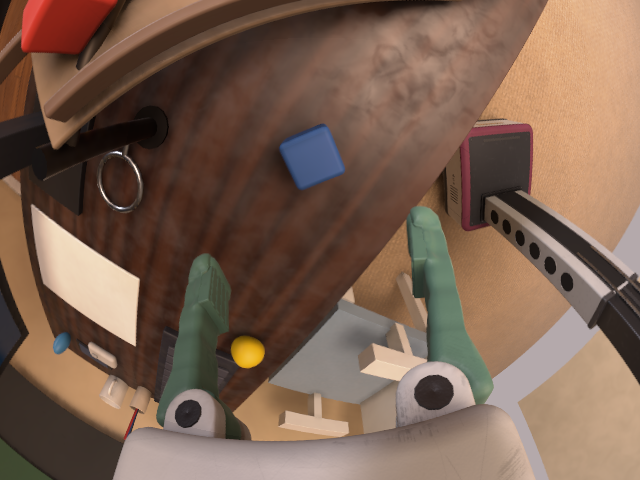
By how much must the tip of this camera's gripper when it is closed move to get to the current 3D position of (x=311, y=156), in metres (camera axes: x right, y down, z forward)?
(-0.004, -0.090, 0.113)

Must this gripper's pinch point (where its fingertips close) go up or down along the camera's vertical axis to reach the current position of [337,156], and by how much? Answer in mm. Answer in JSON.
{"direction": "up", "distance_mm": 91}

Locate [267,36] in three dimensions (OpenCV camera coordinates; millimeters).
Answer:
(-60, -233, 226)

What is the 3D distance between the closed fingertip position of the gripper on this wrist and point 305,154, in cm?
14.5

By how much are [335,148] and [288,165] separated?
0.051 meters

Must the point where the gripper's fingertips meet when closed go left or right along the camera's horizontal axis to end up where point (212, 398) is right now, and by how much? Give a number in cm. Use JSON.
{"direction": "left", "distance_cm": 2.5}

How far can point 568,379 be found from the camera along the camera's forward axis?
2255 millimetres

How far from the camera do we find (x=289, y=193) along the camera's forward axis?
32.4 centimetres

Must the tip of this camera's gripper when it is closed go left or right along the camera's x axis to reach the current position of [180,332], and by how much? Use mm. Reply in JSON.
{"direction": "left", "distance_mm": 52}

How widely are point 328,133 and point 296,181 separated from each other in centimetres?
6.0

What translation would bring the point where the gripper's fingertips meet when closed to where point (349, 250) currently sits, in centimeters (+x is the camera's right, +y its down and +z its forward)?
(4.7, 0.8, 23.3)

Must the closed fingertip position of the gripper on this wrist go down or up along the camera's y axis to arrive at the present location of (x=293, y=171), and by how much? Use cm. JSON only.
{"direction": "up", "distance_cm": 7.7}

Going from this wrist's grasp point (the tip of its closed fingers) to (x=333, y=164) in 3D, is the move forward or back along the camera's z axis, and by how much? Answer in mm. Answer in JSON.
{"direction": "forward", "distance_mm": 117}

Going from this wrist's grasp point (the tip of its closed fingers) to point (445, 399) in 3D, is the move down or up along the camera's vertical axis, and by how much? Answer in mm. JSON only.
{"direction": "down", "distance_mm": 28}

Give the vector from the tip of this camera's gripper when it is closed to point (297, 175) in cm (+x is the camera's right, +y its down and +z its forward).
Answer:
(-1.9, -7.3, 12.2)

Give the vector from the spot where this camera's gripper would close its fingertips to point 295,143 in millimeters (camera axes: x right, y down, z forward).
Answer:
(-20, -102, 106)

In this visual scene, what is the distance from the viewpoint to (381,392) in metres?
1.055

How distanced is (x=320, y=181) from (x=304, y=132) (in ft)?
0.181

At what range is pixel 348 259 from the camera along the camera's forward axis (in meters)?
0.376

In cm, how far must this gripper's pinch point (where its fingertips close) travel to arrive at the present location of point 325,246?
22.9
